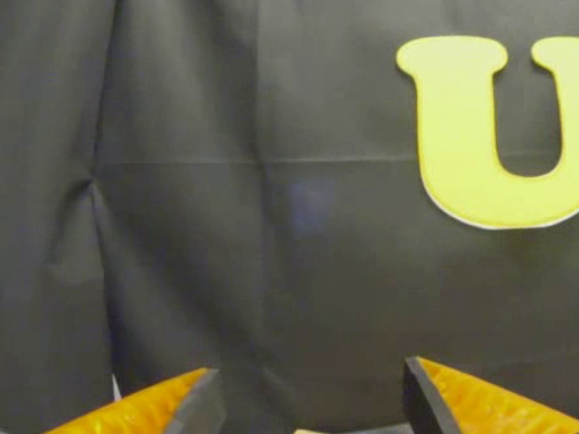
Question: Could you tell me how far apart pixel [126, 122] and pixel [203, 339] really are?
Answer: My estimate is 17.9 in.

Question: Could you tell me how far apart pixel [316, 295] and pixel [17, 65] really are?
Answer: My estimate is 25.4 in.

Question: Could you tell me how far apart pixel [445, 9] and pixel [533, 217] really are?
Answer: My estimate is 15.7 in.

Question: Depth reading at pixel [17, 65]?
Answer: I'd estimate 21.7 in.

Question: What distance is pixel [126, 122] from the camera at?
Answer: Around 27.5 in.

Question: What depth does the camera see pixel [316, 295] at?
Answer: The depth is 25.1 in.

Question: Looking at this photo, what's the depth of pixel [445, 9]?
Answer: Estimated at 22.2 in.

